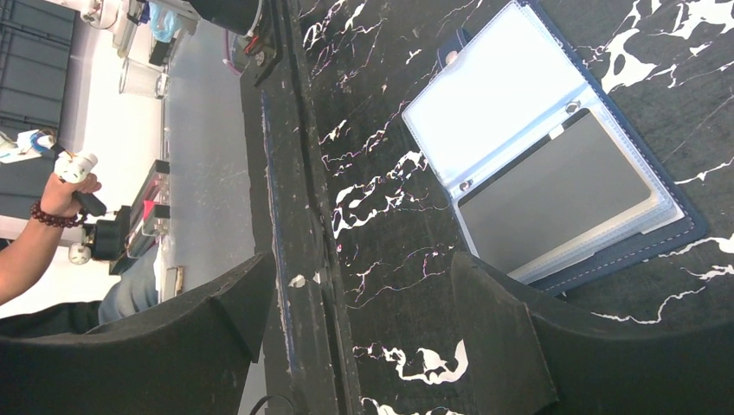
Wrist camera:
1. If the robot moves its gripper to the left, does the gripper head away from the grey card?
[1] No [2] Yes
2
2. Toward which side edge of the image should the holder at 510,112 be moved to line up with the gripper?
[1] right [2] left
2
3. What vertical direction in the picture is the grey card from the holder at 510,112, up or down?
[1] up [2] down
2
